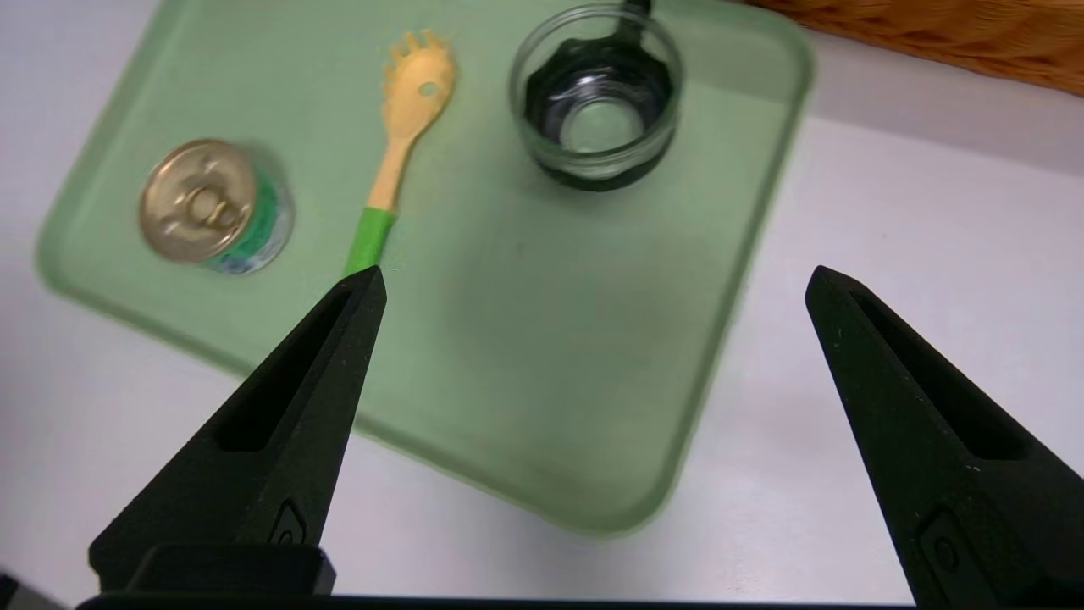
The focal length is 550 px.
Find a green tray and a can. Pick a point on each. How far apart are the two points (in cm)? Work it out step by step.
Green tray: at (562, 289), depth ≈ 27.2 cm
Can: at (216, 208), depth ≈ 27.3 cm
Gap across the image ≈ 17.8 cm
Depth gap = 27.3 - 27.2 = 0.1 cm
Distance = sqrt(gap across the image^2 + depth gap^2) = sqrt(17.8^2 + 0.1^2) = 17.8 cm
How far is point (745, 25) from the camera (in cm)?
28.2
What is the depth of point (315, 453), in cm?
7.9
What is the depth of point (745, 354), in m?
0.255
